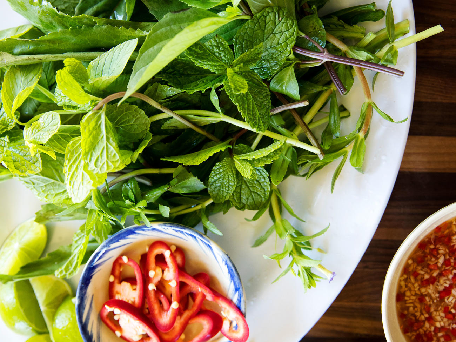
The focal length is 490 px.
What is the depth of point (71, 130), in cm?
22.9
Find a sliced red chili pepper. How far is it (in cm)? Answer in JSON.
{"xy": [152, 282], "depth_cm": 27.4}
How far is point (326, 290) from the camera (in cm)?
27.1
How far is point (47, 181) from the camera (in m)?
0.255
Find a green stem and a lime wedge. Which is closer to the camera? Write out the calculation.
Green stem: pixel (249, 128), depth ≈ 22.7 cm
Lime wedge: pixel (50, 295), depth ≈ 29.8 cm
Compare the depths: 22.7 < 29.8
Closer: green stem
